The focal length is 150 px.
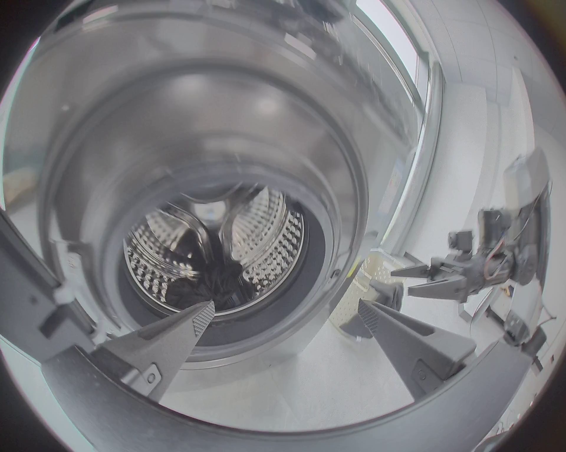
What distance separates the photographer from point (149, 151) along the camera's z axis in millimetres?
76

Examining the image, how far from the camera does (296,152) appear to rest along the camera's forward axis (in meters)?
0.13

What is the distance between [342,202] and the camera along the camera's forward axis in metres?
0.20

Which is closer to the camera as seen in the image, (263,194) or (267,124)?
(267,124)

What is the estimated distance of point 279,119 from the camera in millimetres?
109

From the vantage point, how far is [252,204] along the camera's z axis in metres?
0.45

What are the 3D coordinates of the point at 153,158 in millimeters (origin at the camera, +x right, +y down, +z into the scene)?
(-88, -46, 80)

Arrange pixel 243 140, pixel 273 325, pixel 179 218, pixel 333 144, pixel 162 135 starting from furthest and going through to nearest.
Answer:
pixel 179 218 > pixel 273 325 > pixel 333 144 > pixel 243 140 > pixel 162 135

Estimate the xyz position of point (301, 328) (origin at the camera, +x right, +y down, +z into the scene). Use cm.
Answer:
(4.5, 25.1, 33.0)

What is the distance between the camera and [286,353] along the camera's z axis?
40.0 centimetres

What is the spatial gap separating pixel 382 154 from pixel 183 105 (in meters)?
0.24

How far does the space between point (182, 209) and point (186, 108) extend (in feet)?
1.11

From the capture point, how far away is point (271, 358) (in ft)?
1.19

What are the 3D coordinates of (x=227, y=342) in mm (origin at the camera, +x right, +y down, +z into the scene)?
(-104, 220, 235)

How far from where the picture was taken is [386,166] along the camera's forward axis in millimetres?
202

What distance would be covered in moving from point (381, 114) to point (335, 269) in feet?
0.86

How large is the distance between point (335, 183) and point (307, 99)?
99mm

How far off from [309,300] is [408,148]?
0.35m

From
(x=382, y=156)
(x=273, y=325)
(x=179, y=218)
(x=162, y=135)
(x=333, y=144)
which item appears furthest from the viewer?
(x=179, y=218)

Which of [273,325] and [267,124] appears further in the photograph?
[273,325]

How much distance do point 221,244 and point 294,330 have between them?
0.32m

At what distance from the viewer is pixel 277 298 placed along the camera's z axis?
315 mm

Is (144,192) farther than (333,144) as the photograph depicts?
No
